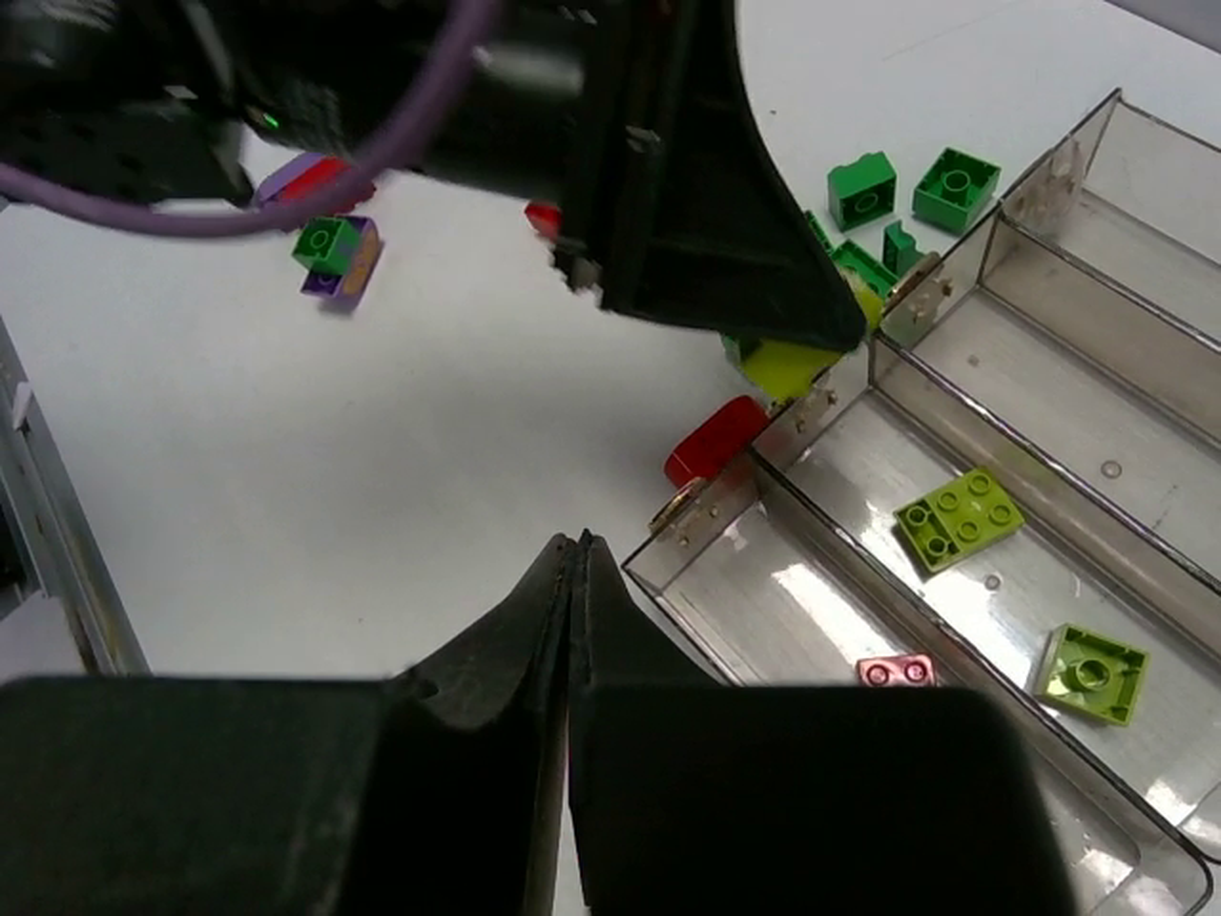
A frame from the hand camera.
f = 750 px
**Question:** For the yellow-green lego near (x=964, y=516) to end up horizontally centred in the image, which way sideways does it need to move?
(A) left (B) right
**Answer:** A

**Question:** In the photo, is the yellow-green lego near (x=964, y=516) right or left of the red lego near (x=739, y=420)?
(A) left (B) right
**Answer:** B

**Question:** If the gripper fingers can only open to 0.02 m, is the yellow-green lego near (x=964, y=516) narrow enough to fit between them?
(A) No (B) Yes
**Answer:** A

